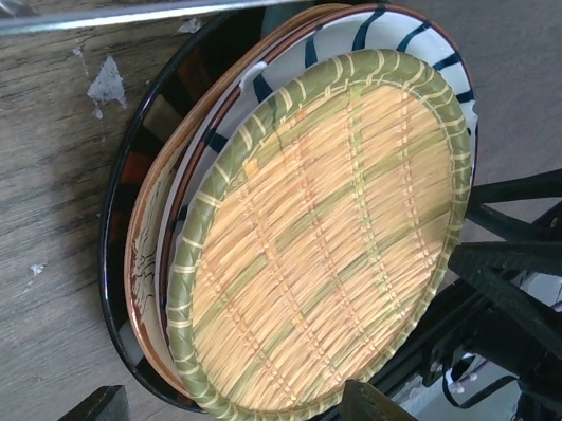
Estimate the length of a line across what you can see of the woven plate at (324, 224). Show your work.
Real span ≈ 16.6 cm
Opposite edges: (213, 414), (424, 63)
Apparent span = sqrt((424 - 213)^2 + (414 - 63)^2) = 410 px
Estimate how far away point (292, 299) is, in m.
0.197
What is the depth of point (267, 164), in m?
0.149
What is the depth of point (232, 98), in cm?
13.7
